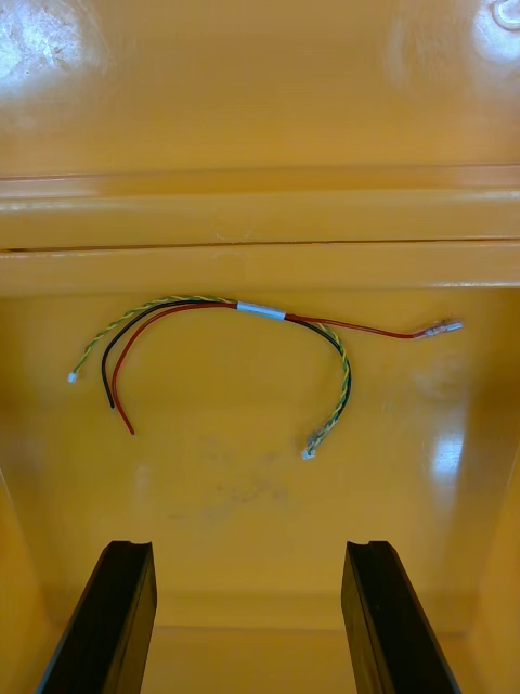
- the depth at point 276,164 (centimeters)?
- 18.2 centimeters.
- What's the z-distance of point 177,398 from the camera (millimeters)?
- 230 millimeters.
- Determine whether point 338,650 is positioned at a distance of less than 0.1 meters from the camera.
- No.
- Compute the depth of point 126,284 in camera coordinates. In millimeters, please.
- 139 millimeters.
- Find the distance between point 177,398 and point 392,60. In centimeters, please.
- 18.1 centimeters.
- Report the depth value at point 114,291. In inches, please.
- 5.5 inches.
